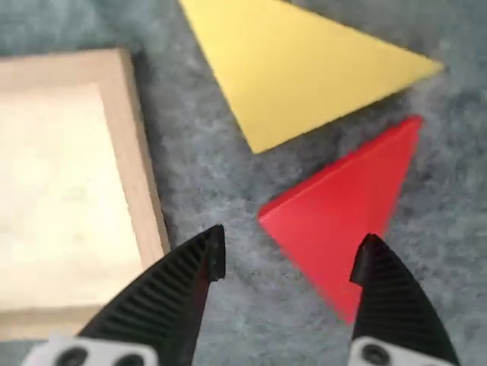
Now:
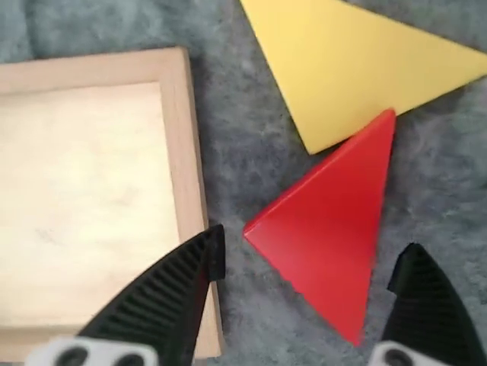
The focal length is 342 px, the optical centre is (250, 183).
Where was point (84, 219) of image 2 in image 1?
[40, 214]
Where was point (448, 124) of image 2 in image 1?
[388, 122]
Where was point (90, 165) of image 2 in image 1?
[39, 163]
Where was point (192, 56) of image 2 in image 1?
[133, 53]
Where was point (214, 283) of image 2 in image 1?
hidden
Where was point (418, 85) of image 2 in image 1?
[359, 85]
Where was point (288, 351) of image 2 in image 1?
[244, 322]
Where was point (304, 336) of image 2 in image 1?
[258, 310]
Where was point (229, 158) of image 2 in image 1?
[179, 154]
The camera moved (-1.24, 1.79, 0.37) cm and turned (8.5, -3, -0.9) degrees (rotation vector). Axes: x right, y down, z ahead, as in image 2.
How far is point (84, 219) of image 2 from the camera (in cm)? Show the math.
Match in image 1: (40, 214)
Lens distortion: small
With the camera's turn undone = (40, 214) rotated by (-8.5, 3, 0.9) degrees = (58, 261)
Parallax in y = 261 − 219 = 42 px
Pixels from centre = 261 − 183 = 78 px
Depth = (focal length × move down − pixels from centre × move ahead) / parallax = (342 × 1.79 − 78 × 0.37) / 42 = (612.18 − 28.86) / 42 = 583.32 / 42 = 13.9 cm
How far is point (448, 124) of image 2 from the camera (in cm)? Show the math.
Match in image 1: (388, 122)
Lens distortion: small
With the camera's turn undone = (388, 122) rotated by (-8.5, 3, 0.9) degrees = (408, 175)
Parallax in y = 175 − 124 = 51 px
Pixels from centre = 175 − 183 = -8 px
Depth = (focal length × move down − pixels from centre × move ahead) / parallax = (342 × 1.79 − (-8) × 0.37) / 51 = (612.18 − (-2.96)) / 51 = 615.14 / 51 = 12.1 cm
